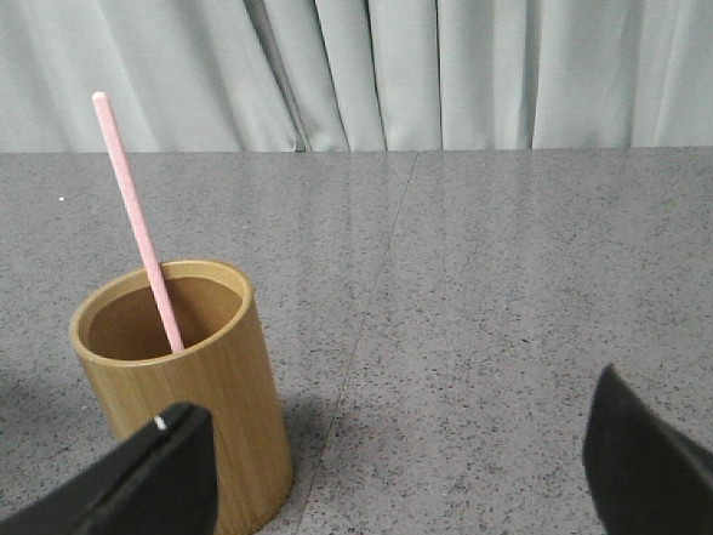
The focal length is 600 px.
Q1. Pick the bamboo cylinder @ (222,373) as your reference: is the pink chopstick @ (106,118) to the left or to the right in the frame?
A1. Left

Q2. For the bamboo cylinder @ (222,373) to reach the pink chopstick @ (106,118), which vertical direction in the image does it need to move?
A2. Up

